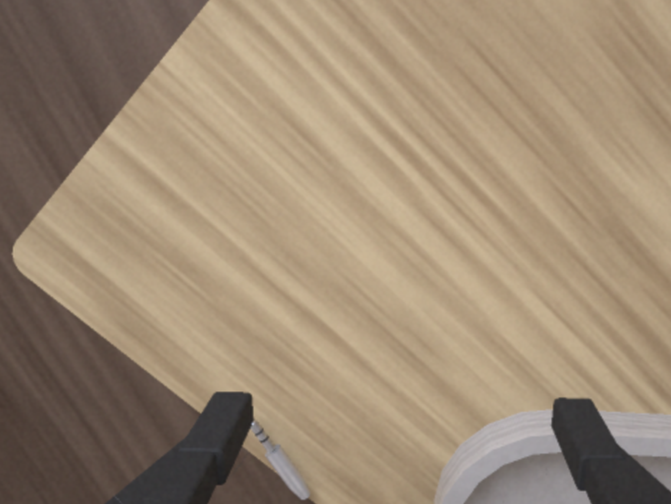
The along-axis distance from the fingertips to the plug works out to 5.6 cm.
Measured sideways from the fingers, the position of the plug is 4.6 cm to the left.
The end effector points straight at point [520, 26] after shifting 3.4 cm to the right and 9.4 cm up.
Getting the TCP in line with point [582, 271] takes 6.0 cm to the right and 1.8 cm up.
